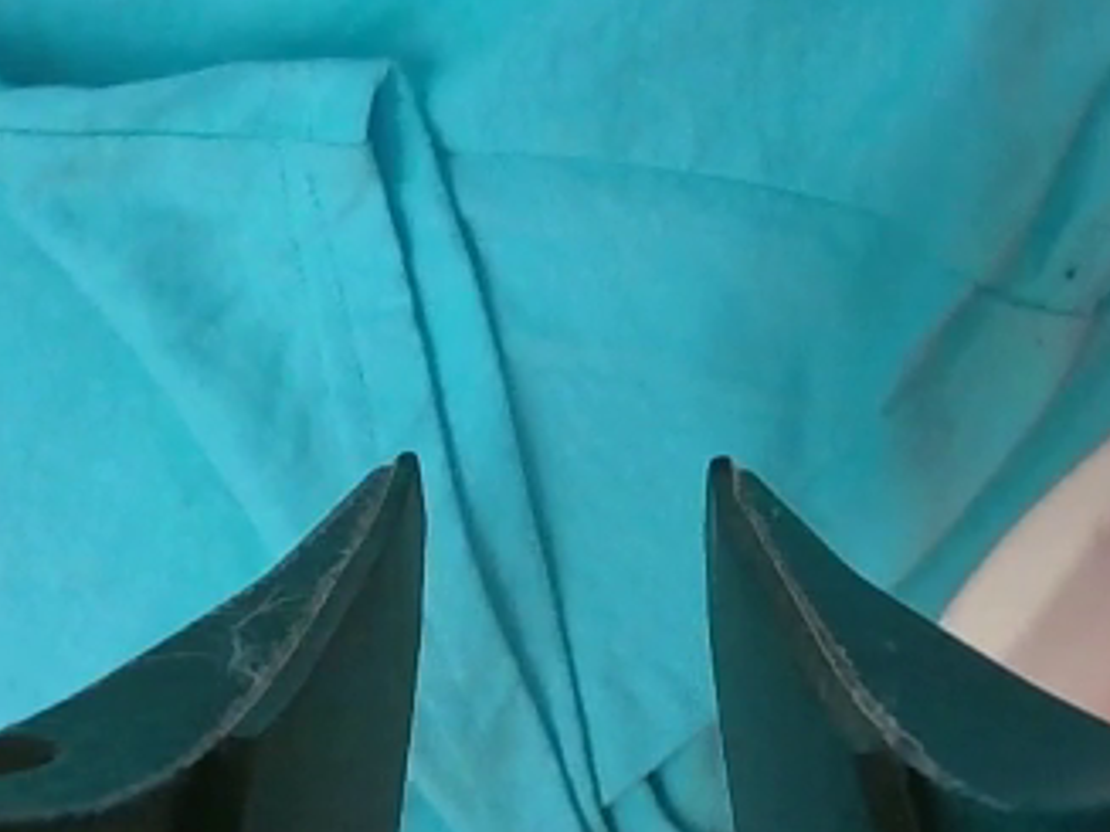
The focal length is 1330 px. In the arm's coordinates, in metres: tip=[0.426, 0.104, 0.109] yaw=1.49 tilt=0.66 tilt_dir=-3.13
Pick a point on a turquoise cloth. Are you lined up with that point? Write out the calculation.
Turquoise cloth: pixel (120, 73)
Where the gripper would land if it went straight down: (597, 339)
Offset right in the image ≈ -0.081 m
Offset up in the image ≈ 0.047 m
Image right, in the arm's axes = (cos(yaw), sin(yaw)) = (cos(1.49), sin(1.49)) = (0.081, 0.997)
Image up, in the arm's axes = (-sin(yaw), cos(yaw)) = (-0.997, 0.081)
Move = offset right × image right + offset up × image up = -0.081 × (0.081, 0.997) + 0.047 × (-0.997, 0.081) = (-0.053, -0.077) m
Target = tip + move = (0.426, 0.104) + (-0.053, -0.077) = (0.373, 0.027) m
Length of the move = √((-0.053)² + (-0.077)²) = 0.093 m
Lined up (within 0.02 m)? 0.093 ≥ 0.02, so no
